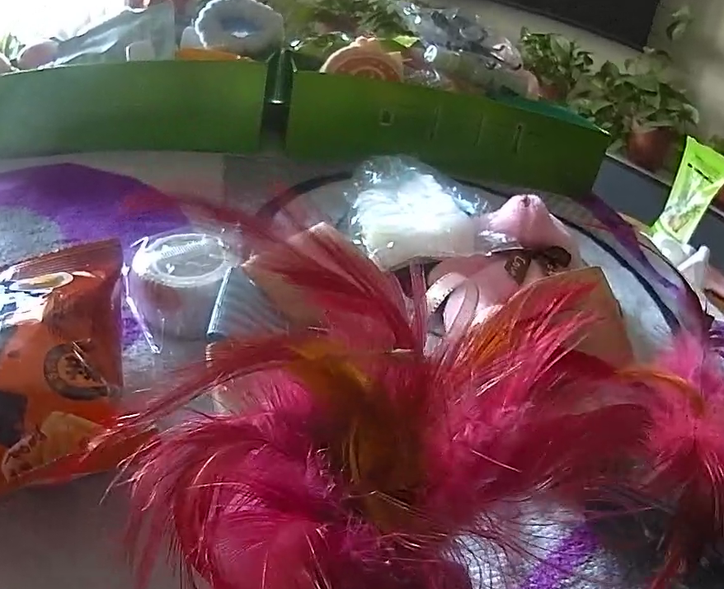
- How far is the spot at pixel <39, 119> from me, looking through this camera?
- 32.1 centimeters from the camera.
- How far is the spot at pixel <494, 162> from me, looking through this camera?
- 40.0 centimeters from the camera.
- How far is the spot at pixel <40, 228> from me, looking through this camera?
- 23.8 centimeters from the camera.
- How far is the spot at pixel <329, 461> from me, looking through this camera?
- 7.7 centimeters from the camera.
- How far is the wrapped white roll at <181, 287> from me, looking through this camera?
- 17.0 centimeters from the camera.
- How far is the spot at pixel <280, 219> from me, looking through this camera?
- 27.8 centimeters from the camera.
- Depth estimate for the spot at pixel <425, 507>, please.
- Roughly 7.6 centimeters.
